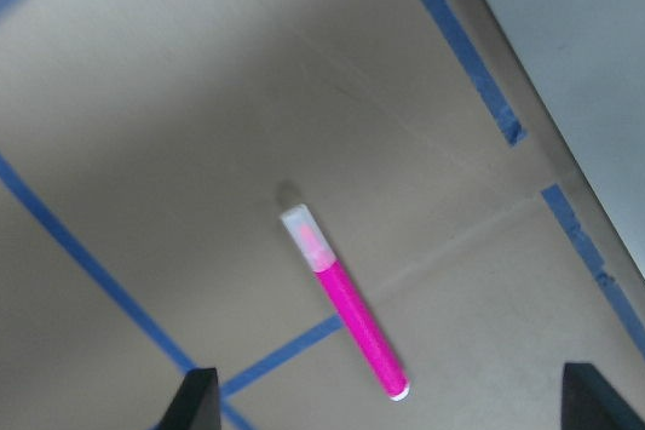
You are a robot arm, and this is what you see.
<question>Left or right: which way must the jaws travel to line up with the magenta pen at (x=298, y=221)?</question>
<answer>left</answer>
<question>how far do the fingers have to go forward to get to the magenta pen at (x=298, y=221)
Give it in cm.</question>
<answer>17.8cm</answer>
